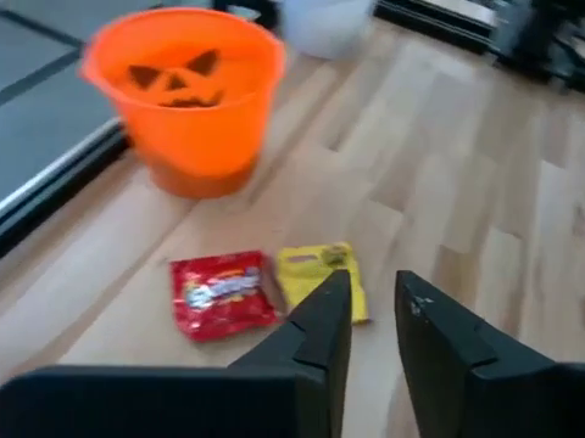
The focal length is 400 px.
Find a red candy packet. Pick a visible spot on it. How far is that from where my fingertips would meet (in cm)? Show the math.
Where the fingertips would meet: at (376, 291), depth: about 11.0 cm
Red candy packet: at (222, 305), depth: about 30.2 cm
Ahead = object depth - fingertip depth = 30.2 - 11.0 = 19.2 cm
Right of the fingertips: about -10.0 cm
Down from the fingertips: about 4.5 cm
Total distance = sqrt(ahead^2 + right^2 + down^2) = sqrt(19.2^2 + (-10.0)^2 + 4.5^2) = 22.1 cm
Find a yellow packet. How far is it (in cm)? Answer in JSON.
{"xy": [306, 263], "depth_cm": 33.5}
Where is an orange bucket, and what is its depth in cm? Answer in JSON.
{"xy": [184, 62], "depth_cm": 38.2}
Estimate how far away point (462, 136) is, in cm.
49.2
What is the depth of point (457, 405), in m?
0.064
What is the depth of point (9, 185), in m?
1.318
